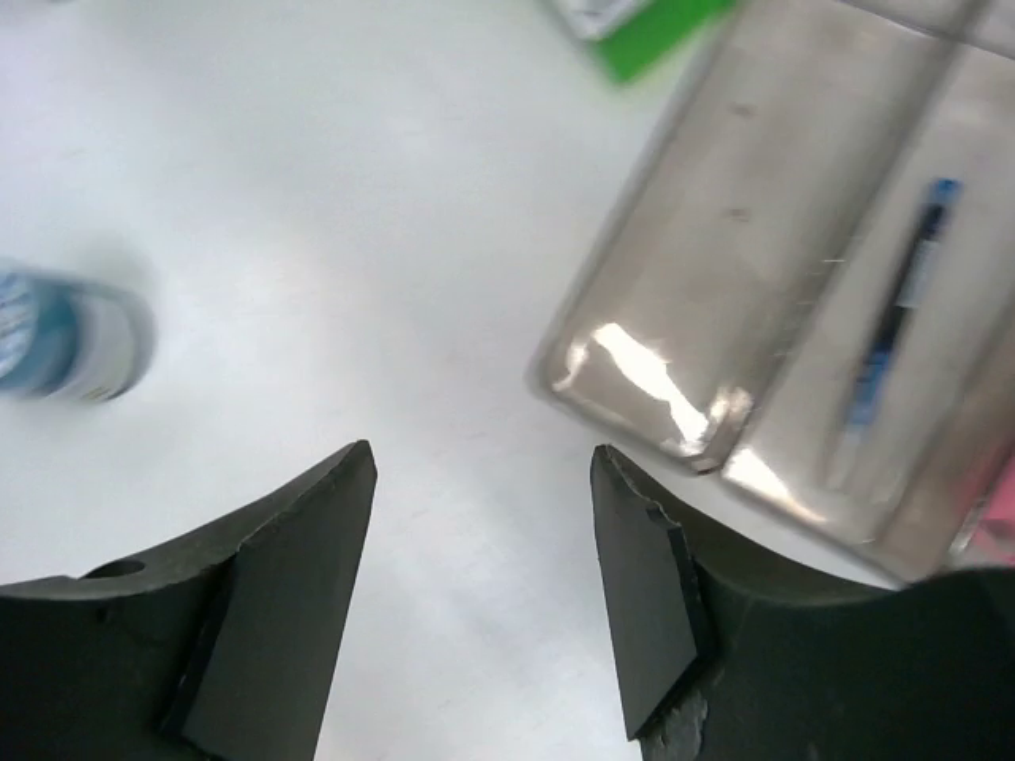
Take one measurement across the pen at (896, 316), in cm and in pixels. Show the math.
Actual size ≈ 14.5 cm
Opposite edges: (831, 487), (949, 179)
Apparent size = √((949 − 831)² + (487 − 179)²) = 330 px
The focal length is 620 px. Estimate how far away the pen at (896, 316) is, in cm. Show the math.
Depth = focal length × actual size / apparent size = 620 × 14.5 / 330 = 27.2 cm
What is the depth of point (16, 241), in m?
0.373
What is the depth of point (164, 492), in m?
0.342
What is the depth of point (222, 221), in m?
0.344
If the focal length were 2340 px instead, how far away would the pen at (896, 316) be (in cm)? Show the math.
Depth = focal length × actual size / apparent size = 2340 × 14.5 / 330 = 102.8 cm
